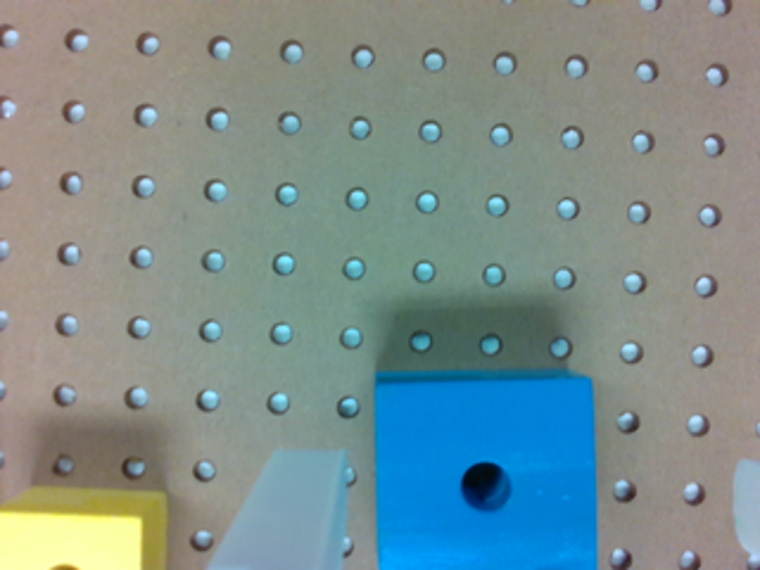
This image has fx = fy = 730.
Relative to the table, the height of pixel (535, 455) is 3.1 cm.
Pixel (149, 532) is 1.9 cm above the table.
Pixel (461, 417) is 3.1 cm above the table.
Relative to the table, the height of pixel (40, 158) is 0.0 cm.
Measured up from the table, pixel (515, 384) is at 3.1 cm.
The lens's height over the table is 26.2 cm.
